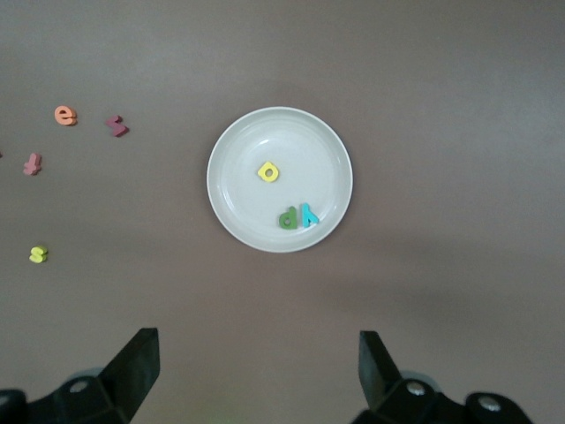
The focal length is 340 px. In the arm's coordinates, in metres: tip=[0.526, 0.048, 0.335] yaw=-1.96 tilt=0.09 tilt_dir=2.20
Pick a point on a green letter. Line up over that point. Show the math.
Green letter: pixel (290, 218)
Where the gripper would land: (285, 211)
Error right in the image ~ 0.006 m
Error up in the image ~ -0.010 m
Image right, in the arm's axes = (cos(yaw), sin(yaw)) = (cos(-1.96), sin(-1.96)) = (-0.379, -0.925)
Image up, in the arm's axes = (-sin(yaw), cos(yaw)) = (0.925, -0.379)
Move = error right * image right + error up * image up = 0.006 * (-0.379, -0.925) + (-0.010) * (0.925, -0.379) = (-0.012, -0.002) m
Target = tip + move = (0.526, 0.048) + (-0.012, -0.002) = (0.514, 0.046) m
Length of the move = sqrt((-0.012)**2 + (-0.002)**2) = 0.012 m
Lined up before the move (within 0.02 m)? 0.012 < 0.02, so yes
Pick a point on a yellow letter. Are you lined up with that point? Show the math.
Yellow letter: pixel (269, 172)
Where the gripper would land: (285, 211)
Error right in the image ~ -0.021 m
Error up in the image ~ 0.055 m
Image right, in the arm's axes = (cos(yaw), sin(yaw)) = (cos(-1.96), sin(-1.96)) = (-0.379, -0.925)
Image up, in the arm's axes = (-sin(yaw), cos(yaw)) = (0.925, -0.379)
Move = error right * image right + error up * image up = -0.021 * (-0.379, -0.925) + 0.055 * (0.925, -0.379) = (0.059, -0.001) m
Target = tip + move = (0.526, 0.048) + (0.059, -0.001) = (0.585, 0.047) m
Length of the move = sqrt(0.059**2 + (-0.001)**2) = 0.059 m
Lined up (within 0.02 m)? 0.059 >= 0.02, so no
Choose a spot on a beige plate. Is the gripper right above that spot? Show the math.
Beige plate: pixel (231, 198)
Where the gripper would land: (285, 211)
Error right in the image ~ -0.076 m
Error up in the image ~ 0.020 m
Image right, in the arm's axes = (cos(yaw), sin(yaw)) = (cos(-1.96), sin(-1.96)) = (-0.379, -0.925)
Image up, in the arm's axes = (-sin(yaw), cos(yaw)) = (0.925, -0.379)
Move = error right * image right + error up * image up = -0.076 * (-0.379, -0.925) + 0.020 * (0.925, -0.379) = (0.047, 0.063) m
Target = tip + move = (0.526, 0.048) + (0.047, 0.063) = (0.573, 0.111) m
Length of the move = sqrt(0.047**2 + 0.063**2) = 0.079 m
Lined up (within 0.02 m)? 0.079 >= 0.02, so no
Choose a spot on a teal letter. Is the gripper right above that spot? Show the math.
Teal letter: pixel (307, 215)
Where the gripper would land: (285, 211)
Error right in the image ~ 0.032 m
Error up in the image ~ -0.005 m
Image right, in the arm's axes = (cos(yaw), sin(yaw)) = (cos(-1.96), sin(-1.96)) = (-0.379, -0.925)
Image up, in the arm's axes = (-sin(yaw), cos(yaw)) = (0.925, -0.379)
Move = error right * image right + error up * image up = 0.032 * (-0.379, -0.925) + (-0.005) * (0.925, -0.379) = (-0.017, -0.028) m
Target = tip + move = (0.526, 0.048) + (-0.017, -0.028) = (0.509, 0.020) m
Length of the move = sqrt((-0.017)**2 + (-0.028)**2) = 0.033 m
Lined up (within 0.02 m)? 0.033 >= 0.02, so no
